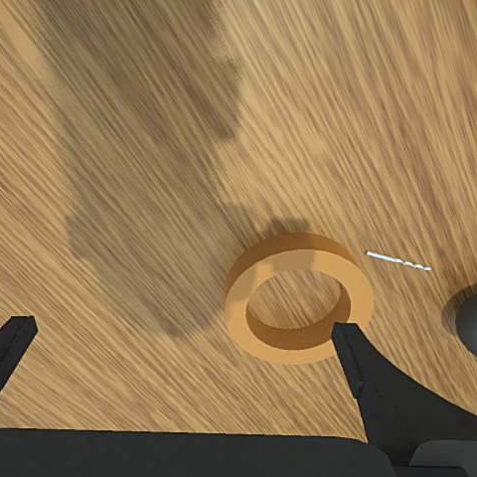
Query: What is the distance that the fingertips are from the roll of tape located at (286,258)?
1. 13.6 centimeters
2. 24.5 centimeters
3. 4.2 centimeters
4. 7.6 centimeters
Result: 1
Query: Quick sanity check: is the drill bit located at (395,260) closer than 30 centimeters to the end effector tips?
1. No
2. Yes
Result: 2
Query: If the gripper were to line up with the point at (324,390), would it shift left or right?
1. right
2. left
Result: 1
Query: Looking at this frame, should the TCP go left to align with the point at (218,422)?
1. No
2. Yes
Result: 1
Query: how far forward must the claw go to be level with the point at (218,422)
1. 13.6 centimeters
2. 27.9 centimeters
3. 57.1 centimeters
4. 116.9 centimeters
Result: 1
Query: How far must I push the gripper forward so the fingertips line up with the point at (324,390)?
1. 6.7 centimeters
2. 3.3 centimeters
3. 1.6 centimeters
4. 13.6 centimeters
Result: 4
